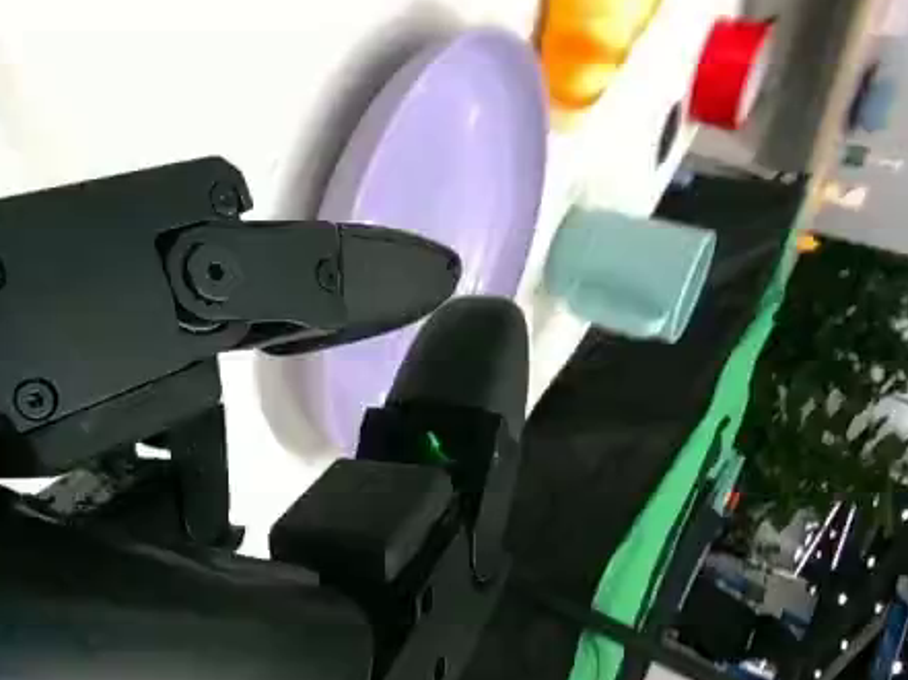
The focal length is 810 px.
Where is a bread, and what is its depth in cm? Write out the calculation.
Pixel: (600, 7)
Endpoints: (536, 23), (649, 23)
Span in the image = 649 − 536 = 113 px
True span ≈ 5.8 cm
Distance = focal length × true span ÷ span in the image = 810 × 5.8 ÷ 113 = 41.6 cm
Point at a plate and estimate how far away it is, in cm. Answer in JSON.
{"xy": [435, 188], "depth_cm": 36.0}
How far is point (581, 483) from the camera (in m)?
1.030
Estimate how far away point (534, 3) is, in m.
0.393
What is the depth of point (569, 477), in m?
1.036
